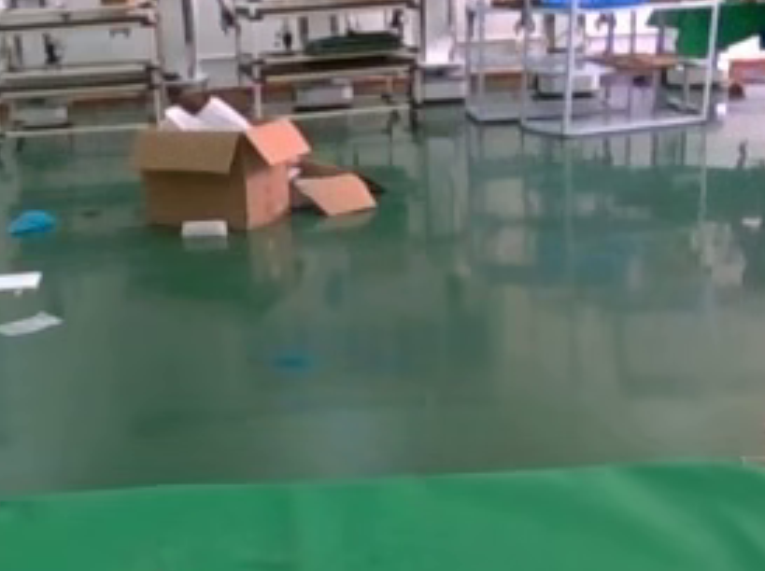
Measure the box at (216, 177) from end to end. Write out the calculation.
True size ≈ 59.0 cm
Edges: (145, 182), (288, 173)
Size in the image = √((288 - 145)² + (182 - 173)²) = 143 px
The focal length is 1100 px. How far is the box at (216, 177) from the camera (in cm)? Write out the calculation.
Distance from the camera = focal length × true size / size in the image = 1100 × 59.0 / 143 = 453.8 cm
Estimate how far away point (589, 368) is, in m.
3.23
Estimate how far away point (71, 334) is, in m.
3.68
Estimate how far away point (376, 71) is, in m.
6.90
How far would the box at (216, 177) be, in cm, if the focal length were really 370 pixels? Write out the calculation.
Distance from the camera = focal length × true size / size in the image = 370 × 59.0 / 143 = 152.7 cm
